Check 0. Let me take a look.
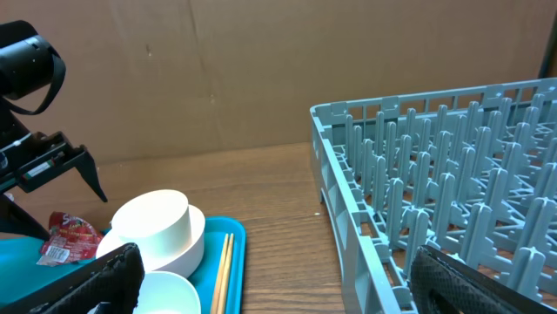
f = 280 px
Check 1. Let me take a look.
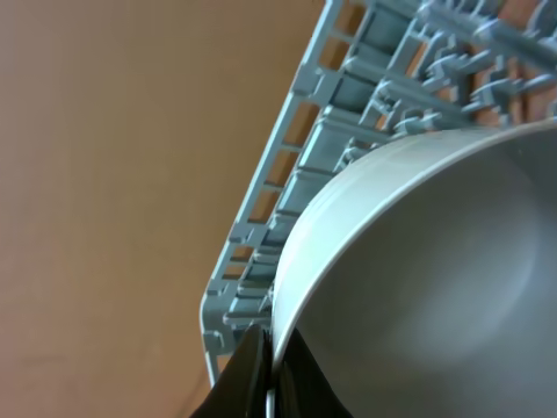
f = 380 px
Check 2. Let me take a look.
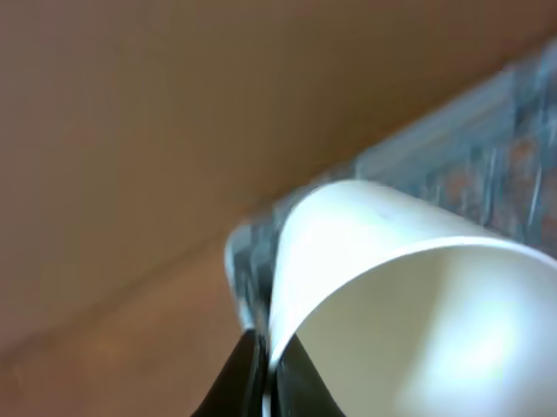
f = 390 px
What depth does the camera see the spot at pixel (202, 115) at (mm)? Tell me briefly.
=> Close to 353 millimeters.
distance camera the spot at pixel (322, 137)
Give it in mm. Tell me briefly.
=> Around 439 millimeters.
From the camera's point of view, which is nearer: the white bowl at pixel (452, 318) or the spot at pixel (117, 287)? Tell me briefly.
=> The nearer one is the white bowl at pixel (452, 318).
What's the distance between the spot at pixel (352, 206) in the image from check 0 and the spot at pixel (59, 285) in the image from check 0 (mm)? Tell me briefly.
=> About 212 millimeters apart.
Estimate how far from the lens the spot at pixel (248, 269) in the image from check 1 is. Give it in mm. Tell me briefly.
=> I'd estimate 487 millimeters.
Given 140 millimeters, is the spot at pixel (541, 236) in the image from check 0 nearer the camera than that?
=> No.
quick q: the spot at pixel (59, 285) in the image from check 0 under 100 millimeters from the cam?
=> Yes.
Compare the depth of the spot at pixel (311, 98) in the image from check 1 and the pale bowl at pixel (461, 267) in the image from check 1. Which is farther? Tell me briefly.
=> The spot at pixel (311, 98) in the image from check 1 lies farther out.
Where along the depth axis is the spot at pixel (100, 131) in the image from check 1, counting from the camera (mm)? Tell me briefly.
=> Looks like 396 millimeters.
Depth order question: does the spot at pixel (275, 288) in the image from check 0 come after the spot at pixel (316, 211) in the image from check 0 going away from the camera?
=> No.
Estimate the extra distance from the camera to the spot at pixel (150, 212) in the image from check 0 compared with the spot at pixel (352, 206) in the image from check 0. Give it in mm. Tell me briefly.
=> Roughly 54 millimeters farther from the camera.
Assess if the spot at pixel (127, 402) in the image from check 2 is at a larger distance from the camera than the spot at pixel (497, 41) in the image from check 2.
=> Yes.
